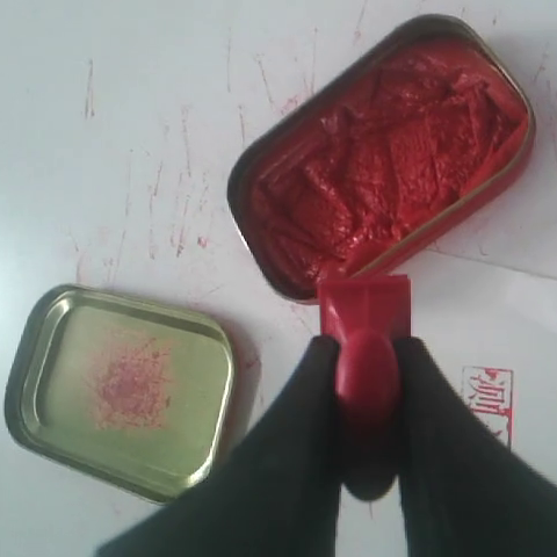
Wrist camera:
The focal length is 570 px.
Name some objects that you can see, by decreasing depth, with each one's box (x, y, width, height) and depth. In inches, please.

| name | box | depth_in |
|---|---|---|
| red ink pad tin | [5, 287, 231, 215] | 11.0 |
| red ink pad tin | [227, 15, 308, 287] | 9.8 |

